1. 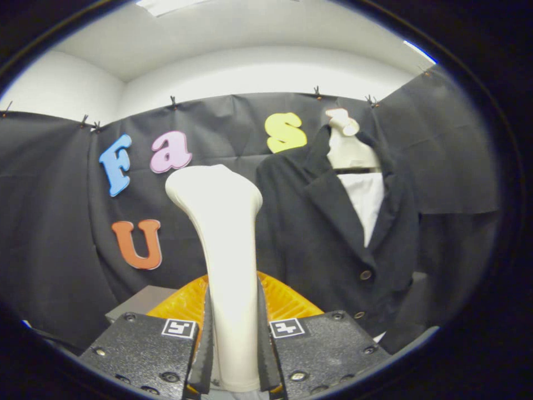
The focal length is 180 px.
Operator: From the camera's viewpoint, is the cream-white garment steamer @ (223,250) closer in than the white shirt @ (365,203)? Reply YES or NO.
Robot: YES
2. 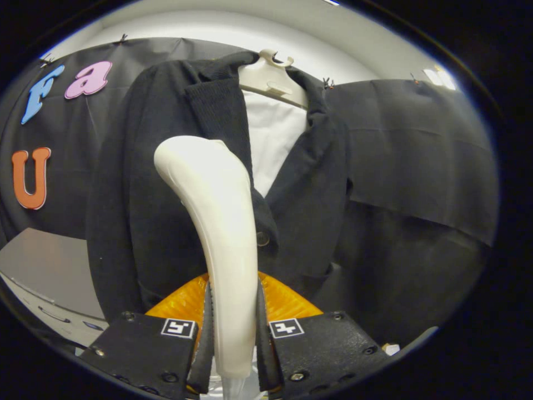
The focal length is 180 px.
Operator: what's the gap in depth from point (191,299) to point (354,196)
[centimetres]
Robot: 62.7
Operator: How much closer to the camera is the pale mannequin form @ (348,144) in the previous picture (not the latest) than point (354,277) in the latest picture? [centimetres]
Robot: 35.2
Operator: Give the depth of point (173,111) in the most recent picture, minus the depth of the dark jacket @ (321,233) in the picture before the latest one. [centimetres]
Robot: -14.2
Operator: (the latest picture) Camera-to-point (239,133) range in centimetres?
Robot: 18.2
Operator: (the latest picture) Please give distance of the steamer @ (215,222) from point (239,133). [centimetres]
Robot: 12.4
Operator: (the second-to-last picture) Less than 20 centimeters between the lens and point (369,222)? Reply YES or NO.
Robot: NO
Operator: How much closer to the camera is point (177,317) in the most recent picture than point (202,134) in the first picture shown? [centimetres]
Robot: 66.3
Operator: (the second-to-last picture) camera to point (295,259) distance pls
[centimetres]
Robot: 29.3
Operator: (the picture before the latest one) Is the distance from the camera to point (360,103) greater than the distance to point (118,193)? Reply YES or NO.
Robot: YES
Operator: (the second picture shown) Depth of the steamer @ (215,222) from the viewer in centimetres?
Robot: 10.8
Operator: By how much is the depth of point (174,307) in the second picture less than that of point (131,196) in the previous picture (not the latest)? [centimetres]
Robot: 59.6
